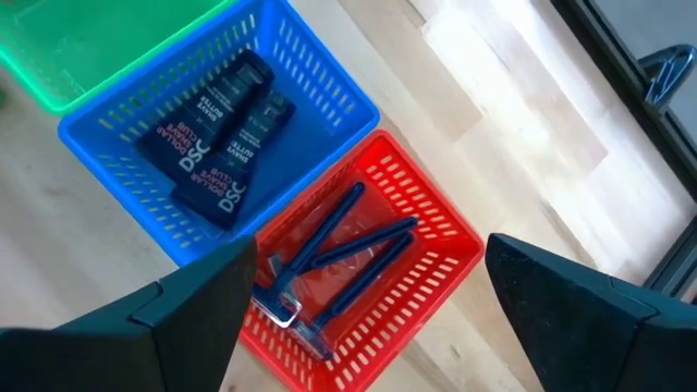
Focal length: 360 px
Q1. remaining end effector advance to the green bin at pixel 76,43 in mm? Answer in a sentence.
A1. Along where the gripper points, the separation between its tips and the green bin at pixel 76,43 is 171 millimeters.

Q2. Along the approach direction, how far is the blue bin at pixel 259,25 past the fingertips in mm? Answer in a sentence.
A2. Along the tool axis, the blue bin at pixel 259,25 sits beyond the tool tip by 175 millimeters.

Q3. How far do the fingertips need to slide left or right to match up with the green bin at pixel 76,43 in mm? Answer in a sentence.
A3. The sideways correction needed to align the end effector with the green bin at pixel 76,43 is 200 millimeters to the left.

Q4. alignment move for the blue bin at pixel 259,25 in mm? Answer in a sentence.
A4. In the plane perpendicular to the gripper's axis, the tool must move to align with the blue bin at pixel 259,25 by 72 millimeters to the left and 80 millimeters up.

